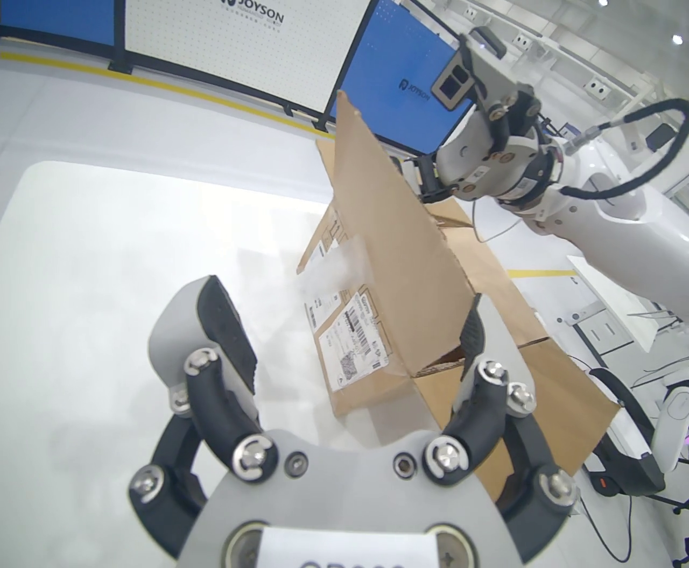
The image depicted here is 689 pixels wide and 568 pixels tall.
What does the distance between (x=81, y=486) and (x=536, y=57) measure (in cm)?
692.6

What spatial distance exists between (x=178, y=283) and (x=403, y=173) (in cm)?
30.9

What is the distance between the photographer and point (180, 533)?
5.6cm

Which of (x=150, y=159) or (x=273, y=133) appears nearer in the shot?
(x=150, y=159)

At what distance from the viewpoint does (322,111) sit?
2.29m

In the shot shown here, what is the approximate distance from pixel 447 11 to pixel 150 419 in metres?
7.00

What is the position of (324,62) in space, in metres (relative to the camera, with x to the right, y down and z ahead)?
(-0.209, -1.766, 1.963)

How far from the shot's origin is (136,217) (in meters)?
0.35

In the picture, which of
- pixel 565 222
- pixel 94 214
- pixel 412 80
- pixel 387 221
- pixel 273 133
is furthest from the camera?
pixel 412 80

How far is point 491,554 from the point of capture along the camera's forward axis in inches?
1.81

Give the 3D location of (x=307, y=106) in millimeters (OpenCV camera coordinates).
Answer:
(-387, -1569, 2218)

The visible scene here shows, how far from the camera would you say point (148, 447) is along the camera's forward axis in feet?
0.75

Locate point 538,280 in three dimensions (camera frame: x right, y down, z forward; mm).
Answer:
(2040, -40, 2745)

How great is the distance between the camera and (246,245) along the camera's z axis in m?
0.42

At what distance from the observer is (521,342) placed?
34.3 cm

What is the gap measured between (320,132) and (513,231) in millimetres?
2741

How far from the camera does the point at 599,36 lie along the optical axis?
3.55m

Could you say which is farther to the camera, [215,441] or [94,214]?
[94,214]

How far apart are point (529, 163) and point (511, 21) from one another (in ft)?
22.00

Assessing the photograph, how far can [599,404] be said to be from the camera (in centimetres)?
28.1

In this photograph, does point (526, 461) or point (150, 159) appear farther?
point (150, 159)

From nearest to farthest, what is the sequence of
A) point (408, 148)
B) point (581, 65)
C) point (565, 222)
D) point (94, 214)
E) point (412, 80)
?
point (565, 222) → point (94, 214) → point (412, 80) → point (408, 148) → point (581, 65)

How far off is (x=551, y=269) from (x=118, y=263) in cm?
407.5
